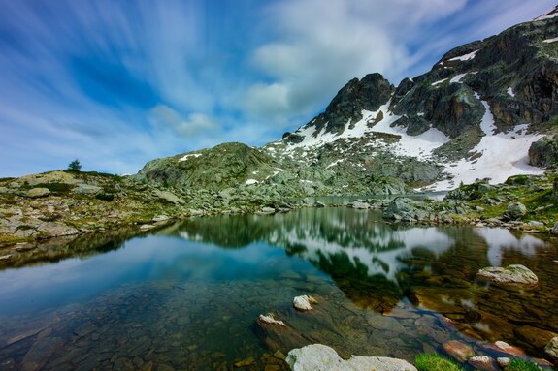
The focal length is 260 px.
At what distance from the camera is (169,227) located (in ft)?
151

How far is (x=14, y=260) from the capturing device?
24.7 meters

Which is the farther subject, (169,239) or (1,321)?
(169,239)

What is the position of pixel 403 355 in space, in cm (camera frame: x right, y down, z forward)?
(486, 671, 1036)

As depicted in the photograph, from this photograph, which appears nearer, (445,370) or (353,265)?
(445,370)

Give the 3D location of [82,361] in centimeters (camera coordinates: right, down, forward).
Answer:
(-781, 705, 1035)

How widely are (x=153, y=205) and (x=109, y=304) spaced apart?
47688mm

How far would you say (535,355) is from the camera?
980 centimetres

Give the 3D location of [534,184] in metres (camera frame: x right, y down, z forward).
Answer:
(59.17, -0.09, 62.07)

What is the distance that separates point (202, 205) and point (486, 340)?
6601cm

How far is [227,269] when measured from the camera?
23.3 meters

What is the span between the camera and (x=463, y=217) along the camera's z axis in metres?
45.6

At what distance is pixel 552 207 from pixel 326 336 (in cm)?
4566

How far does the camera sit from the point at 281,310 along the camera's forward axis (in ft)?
48.6

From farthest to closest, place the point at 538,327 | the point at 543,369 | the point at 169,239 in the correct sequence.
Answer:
the point at 169,239 → the point at 538,327 → the point at 543,369

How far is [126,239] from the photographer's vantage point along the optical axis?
3499 cm

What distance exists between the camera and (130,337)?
12169 mm

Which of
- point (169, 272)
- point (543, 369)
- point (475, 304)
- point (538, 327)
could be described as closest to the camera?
point (543, 369)

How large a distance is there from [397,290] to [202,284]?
541 inches

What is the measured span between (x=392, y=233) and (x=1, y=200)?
6015cm

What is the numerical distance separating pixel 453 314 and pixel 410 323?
266 centimetres

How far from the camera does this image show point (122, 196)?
187ft

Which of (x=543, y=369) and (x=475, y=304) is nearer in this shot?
(x=543, y=369)
